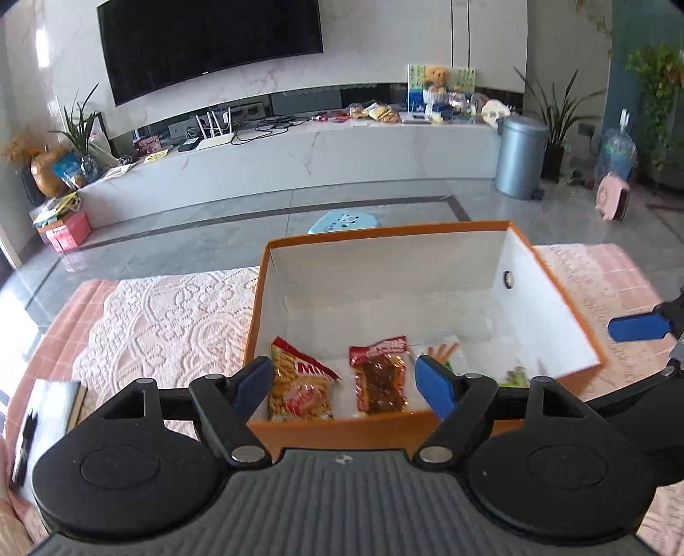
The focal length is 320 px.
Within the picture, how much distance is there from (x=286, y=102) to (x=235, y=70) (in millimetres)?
336

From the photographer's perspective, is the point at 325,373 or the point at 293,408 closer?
the point at 293,408

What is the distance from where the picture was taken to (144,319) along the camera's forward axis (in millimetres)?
415

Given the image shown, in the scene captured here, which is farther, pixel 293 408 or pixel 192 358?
pixel 192 358

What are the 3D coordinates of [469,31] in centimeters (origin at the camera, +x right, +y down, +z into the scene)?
(66.1, -136.7, 119.3)

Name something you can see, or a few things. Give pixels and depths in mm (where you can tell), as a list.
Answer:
- box (385, 240): 344 mm
- lace cloth (171, 308)

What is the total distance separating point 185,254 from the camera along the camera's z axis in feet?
4.094

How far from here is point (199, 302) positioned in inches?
17.10

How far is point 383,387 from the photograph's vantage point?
313 mm

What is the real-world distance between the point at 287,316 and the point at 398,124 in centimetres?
131.9

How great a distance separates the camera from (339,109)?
1565 mm

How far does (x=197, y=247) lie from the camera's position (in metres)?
1.272

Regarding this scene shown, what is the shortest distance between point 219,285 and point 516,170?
146.9 centimetres

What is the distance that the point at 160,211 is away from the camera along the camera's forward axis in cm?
153.8

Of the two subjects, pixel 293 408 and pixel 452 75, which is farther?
pixel 452 75

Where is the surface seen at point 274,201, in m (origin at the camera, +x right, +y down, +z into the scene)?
(-0.345, -0.415, 1.485)

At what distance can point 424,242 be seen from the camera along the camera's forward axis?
0.350 meters

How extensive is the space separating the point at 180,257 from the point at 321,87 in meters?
1.119
